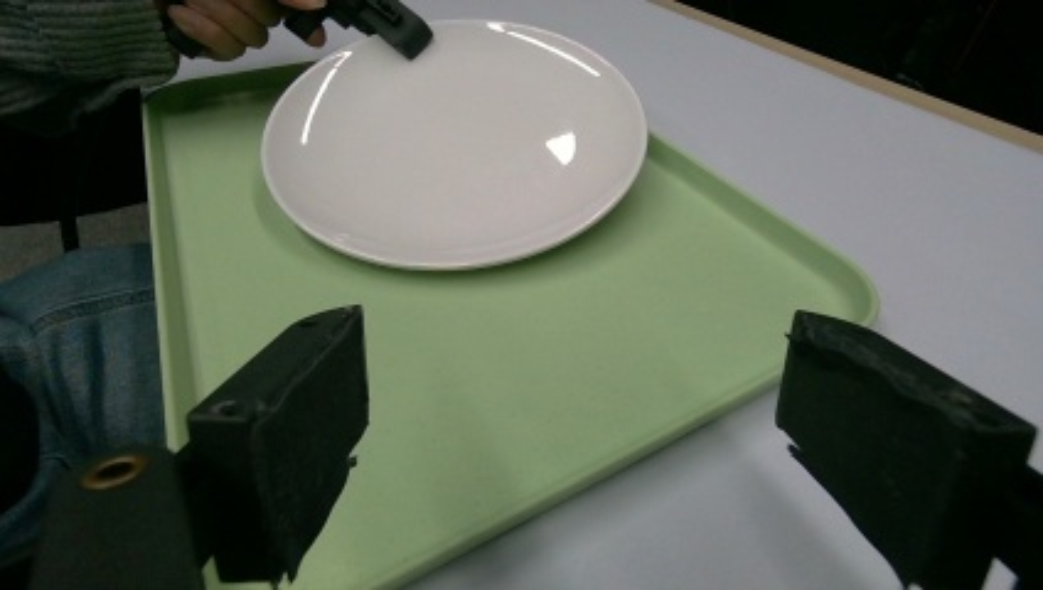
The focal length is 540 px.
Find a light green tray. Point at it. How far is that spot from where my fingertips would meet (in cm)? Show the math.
Where the fingertips would meet: pixel (562, 325), depth ≈ 11.2 cm
Light green tray: pixel (554, 357), depth ≈ 20.9 cm
Forward = object depth - fingertip depth = 20.9 - 11.2 = 9.7 cm
Right of the fingertips ≈ 0.4 cm
Down from the fingertips ≈ 1.8 cm
Distance = √(forward² + right² + down²) = √(9.7² + 0.4² + 1.8²) = 9.9 cm
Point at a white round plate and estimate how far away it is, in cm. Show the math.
Pixel: (456, 136)
Edge pixels: (261, 145), (645, 145)
Span in the image = 645 - 261 = 384 px
True span ≈ 20.7 cm
Distance from the camera = focal length × true span / span in the image = 540 × 20.7 / 384 = 29.1 cm
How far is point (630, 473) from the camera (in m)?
0.18
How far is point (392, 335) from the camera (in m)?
0.22
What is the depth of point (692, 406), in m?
0.19
